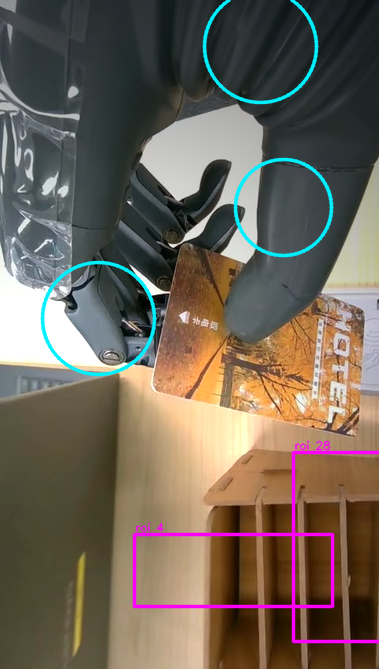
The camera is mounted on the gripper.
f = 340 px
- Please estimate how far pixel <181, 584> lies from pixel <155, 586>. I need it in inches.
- Around 1.2 inches, point to point.
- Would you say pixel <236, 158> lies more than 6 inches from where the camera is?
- Yes
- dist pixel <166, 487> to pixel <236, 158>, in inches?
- roughly 14.1 inches
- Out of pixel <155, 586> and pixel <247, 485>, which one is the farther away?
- Pixel <155, 586> sits farther back.
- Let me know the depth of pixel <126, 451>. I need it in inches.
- Its depth is about 15.0 inches.
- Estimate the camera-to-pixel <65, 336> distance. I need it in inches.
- 17.0 inches from the camera.
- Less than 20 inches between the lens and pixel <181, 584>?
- Yes
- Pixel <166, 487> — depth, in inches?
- 14.3 inches from the camera.
